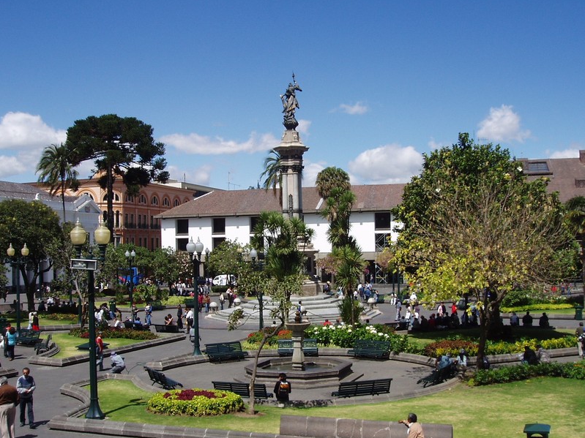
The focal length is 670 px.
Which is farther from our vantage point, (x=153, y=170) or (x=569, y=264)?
(x=153, y=170)

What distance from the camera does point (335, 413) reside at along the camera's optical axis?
53.3 feet

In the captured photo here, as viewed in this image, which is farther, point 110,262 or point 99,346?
point 110,262

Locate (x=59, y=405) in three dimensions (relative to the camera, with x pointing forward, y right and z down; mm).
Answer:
(18111, -6387, 5120)

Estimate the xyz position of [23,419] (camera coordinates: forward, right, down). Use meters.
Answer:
(15.26, -6.24, 4.64)

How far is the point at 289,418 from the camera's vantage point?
12.9m

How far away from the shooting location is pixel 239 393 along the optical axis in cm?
1816

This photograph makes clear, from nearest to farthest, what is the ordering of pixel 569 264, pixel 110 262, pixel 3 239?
pixel 569 264 → pixel 3 239 → pixel 110 262

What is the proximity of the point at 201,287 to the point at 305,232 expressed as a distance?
22849 millimetres

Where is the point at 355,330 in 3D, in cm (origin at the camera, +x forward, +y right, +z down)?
(2757, 260, 461)

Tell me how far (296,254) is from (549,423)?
48.4 ft

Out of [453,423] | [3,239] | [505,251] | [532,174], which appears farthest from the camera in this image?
[532,174]

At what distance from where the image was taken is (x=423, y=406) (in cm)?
1652

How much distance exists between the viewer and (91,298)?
1516cm

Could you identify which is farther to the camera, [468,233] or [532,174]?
[532,174]

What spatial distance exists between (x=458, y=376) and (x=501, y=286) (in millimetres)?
2975

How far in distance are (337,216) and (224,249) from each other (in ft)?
65.7

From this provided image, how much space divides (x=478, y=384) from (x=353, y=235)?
47872 millimetres

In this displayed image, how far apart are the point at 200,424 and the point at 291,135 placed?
28156mm

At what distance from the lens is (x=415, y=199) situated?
32.1 m

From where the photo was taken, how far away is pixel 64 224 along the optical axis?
45.5 metres

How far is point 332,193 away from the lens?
43.0 meters

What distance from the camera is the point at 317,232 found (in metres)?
67.7
